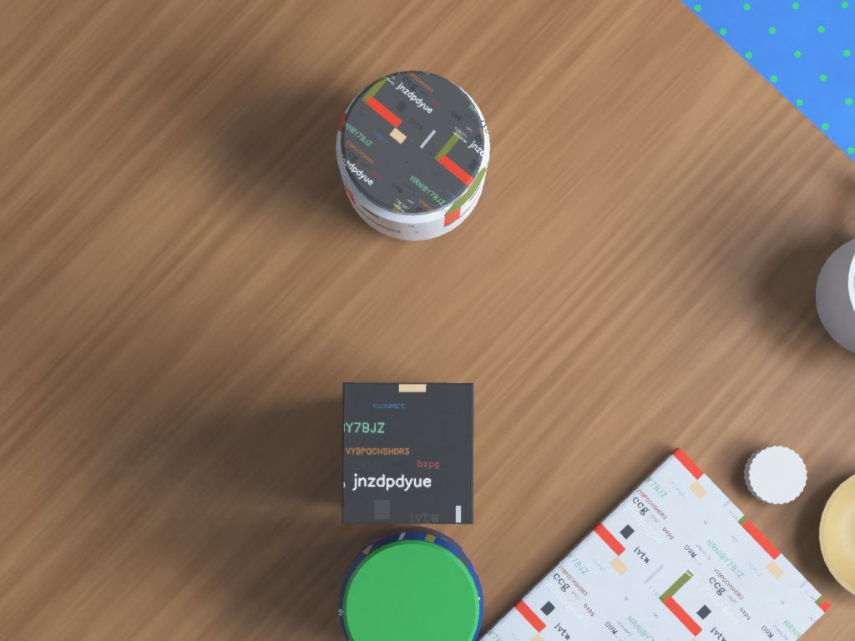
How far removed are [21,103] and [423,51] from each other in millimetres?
249

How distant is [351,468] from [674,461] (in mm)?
262

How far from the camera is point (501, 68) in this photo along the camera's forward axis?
1.05 m

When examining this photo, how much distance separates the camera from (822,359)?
3.410 feet

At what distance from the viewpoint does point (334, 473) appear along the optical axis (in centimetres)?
103.4

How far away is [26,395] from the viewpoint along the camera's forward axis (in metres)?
1.04

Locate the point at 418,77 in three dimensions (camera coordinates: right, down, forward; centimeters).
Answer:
(-0.5, -13.4, 94.3)

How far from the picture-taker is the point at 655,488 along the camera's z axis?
102.2 centimetres

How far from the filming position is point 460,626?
927 millimetres

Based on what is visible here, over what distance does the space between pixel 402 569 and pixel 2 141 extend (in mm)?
368

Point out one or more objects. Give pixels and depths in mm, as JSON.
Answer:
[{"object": "box", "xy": [407, 453], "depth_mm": 838}, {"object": "cap", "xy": [775, 474], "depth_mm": 1018}]

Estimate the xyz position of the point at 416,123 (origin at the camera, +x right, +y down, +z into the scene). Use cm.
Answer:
(-0.6, -10.9, 94.1)

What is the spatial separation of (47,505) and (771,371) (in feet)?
1.46

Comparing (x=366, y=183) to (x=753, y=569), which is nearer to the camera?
(x=366, y=183)

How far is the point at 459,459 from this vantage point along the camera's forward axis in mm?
838

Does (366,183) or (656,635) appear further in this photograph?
(656,635)

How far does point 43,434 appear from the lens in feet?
3.40
